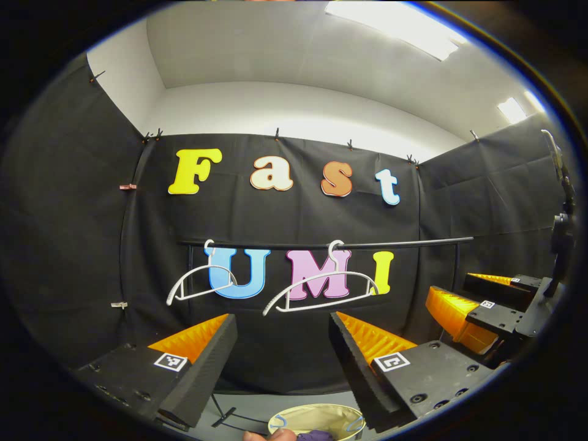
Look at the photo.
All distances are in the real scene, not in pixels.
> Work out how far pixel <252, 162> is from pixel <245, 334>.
~1.054 m
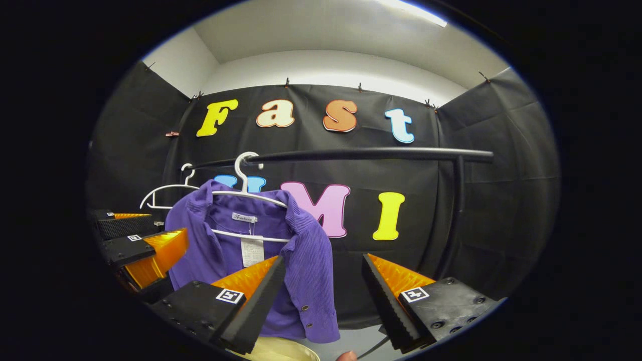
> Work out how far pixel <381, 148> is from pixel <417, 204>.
~0.767 m
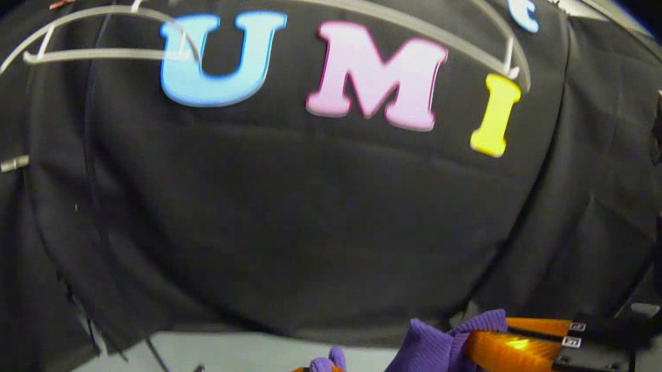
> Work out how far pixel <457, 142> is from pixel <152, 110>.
~0.818 m
